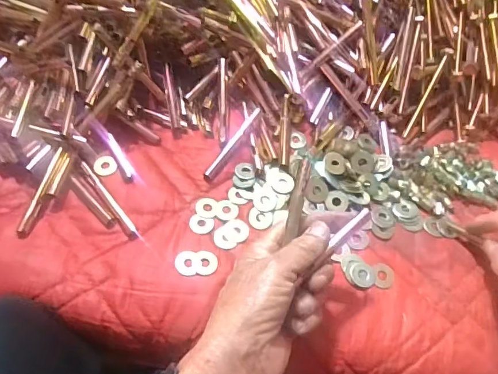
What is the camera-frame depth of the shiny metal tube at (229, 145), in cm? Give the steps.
Edges: (260, 108), (205, 180)
Real size parallel to the image plane ≈ 8.9 cm
Apparent size = √((260 − 205)² + (180 − 108)²) = 91 px
Focal length ≈ 450 px
Distance from the camera = focal length × real size / apparent size = 450 × 8.9 / 91 = 44.0 cm
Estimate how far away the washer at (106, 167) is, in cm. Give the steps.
Edges: (93, 166), (117, 166)
Real size parallel to the image plane ≈ 2.3 cm
Apparent size = 117 − 93 = 24 px
Distance from the camera = focal length × real size / apparent size = 450 × 2.3 / 24 = 43.1 cm
